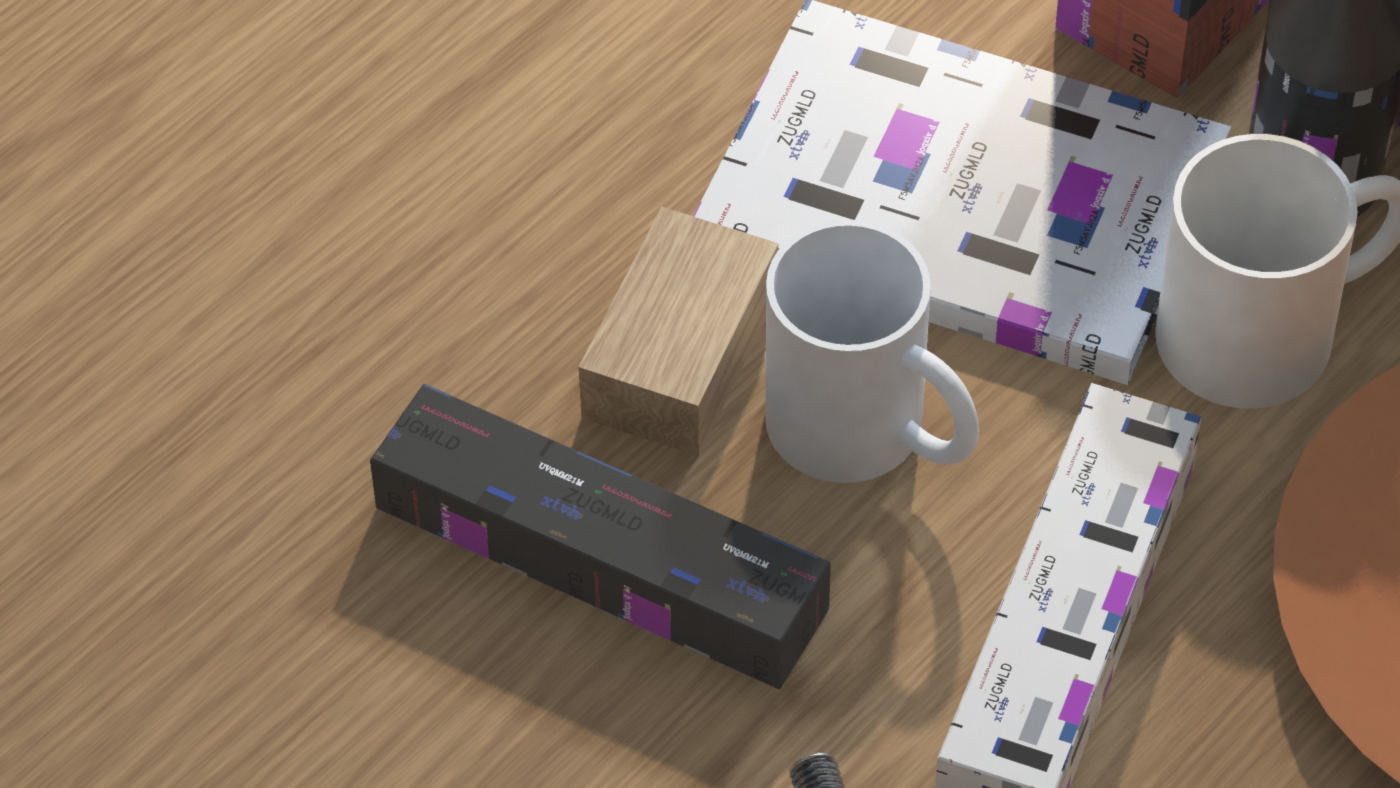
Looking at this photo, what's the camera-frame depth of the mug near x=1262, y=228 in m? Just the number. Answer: 1.78
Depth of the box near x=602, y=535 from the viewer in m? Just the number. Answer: 1.68
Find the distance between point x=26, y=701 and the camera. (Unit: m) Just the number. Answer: 1.68
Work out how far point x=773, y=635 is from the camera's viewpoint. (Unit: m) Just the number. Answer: 1.65
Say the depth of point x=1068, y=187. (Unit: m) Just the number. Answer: 1.81
